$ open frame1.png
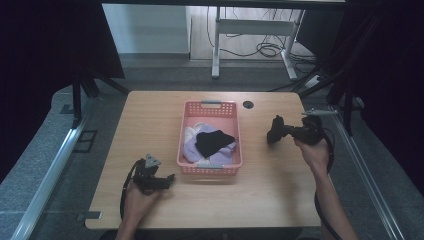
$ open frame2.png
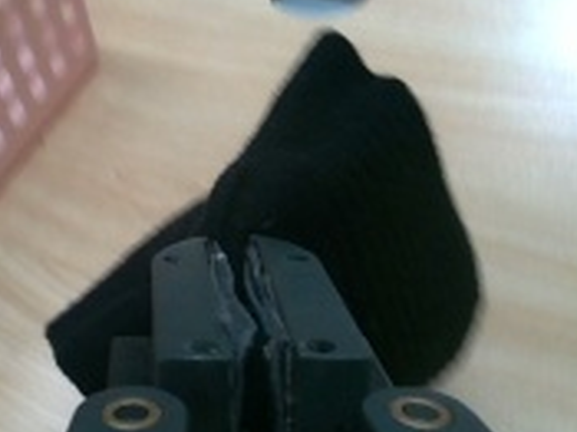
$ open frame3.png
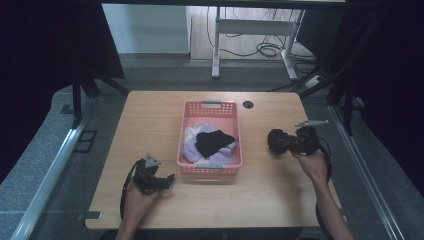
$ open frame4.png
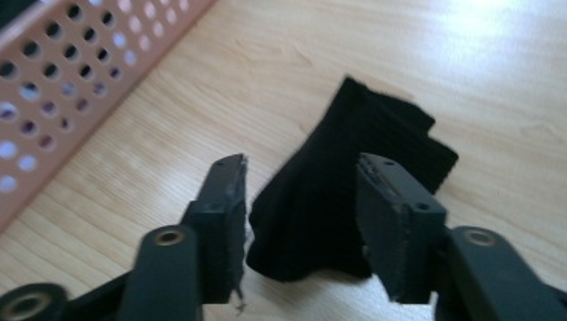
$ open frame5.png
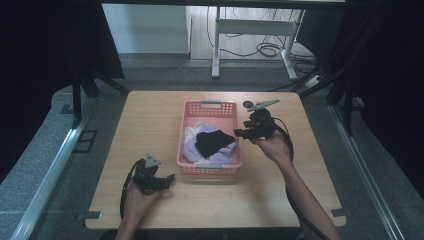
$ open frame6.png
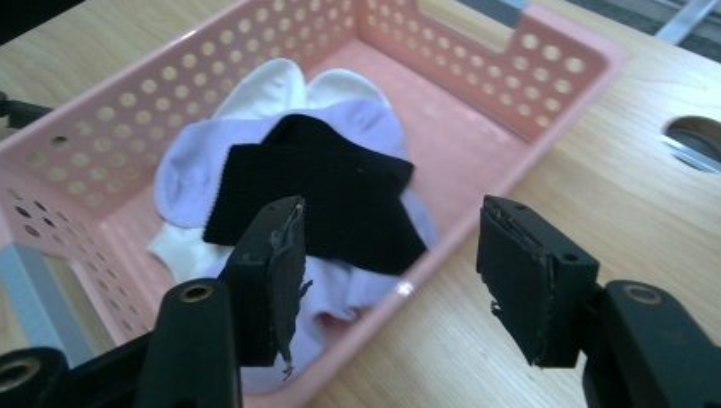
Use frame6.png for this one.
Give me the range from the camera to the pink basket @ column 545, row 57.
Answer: 222 mm
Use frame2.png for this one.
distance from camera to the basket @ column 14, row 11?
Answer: 255 mm
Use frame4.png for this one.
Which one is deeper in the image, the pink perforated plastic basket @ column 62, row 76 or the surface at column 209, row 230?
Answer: the pink perforated plastic basket @ column 62, row 76
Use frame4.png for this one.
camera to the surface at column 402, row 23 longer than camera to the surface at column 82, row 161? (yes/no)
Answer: yes
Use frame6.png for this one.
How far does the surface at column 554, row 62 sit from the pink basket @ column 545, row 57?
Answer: 6 mm
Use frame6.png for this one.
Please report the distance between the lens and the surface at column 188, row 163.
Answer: 264 mm
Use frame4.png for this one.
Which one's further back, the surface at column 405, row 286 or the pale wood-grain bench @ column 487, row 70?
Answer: the pale wood-grain bench @ column 487, row 70
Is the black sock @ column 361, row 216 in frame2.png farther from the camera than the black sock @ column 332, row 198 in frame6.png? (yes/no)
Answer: no
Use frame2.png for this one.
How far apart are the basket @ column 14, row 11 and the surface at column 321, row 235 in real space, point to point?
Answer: 182 mm
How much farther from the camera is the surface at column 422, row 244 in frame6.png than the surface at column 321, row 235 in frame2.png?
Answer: 76 mm
